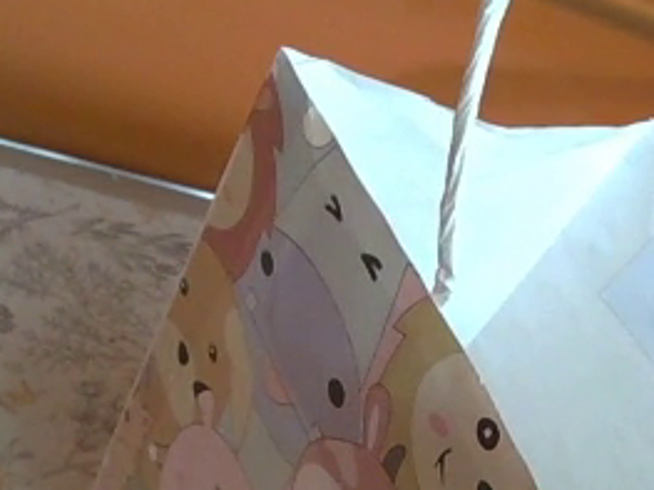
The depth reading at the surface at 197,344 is 24.8 cm.
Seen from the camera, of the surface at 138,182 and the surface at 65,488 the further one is the surface at 138,182.
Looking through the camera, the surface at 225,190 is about 23.0 cm away.
